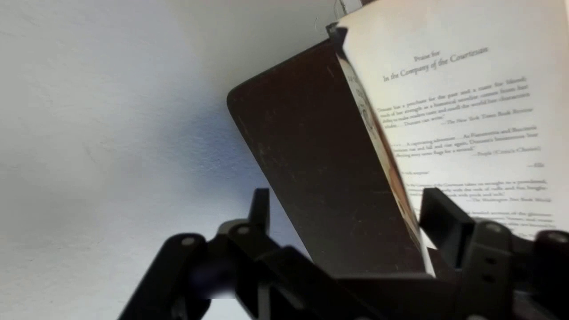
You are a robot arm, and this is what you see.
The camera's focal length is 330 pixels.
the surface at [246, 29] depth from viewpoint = 31.6 in
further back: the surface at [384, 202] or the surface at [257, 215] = The surface at [384, 202]
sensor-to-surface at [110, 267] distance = 22.4 in
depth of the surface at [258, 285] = 4.0 in
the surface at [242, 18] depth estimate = 31.4 in
